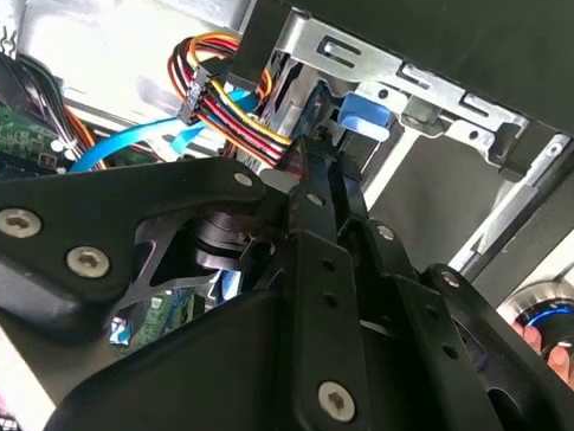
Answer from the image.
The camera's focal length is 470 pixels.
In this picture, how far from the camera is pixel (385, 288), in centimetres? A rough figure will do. 10 centimetres
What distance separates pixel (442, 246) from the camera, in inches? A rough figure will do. 8 inches
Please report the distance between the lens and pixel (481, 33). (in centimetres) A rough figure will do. 12 centimetres
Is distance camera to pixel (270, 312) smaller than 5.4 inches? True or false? true
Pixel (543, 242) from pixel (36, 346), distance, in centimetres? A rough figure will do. 16 centimetres
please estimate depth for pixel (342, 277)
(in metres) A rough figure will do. 0.09 metres
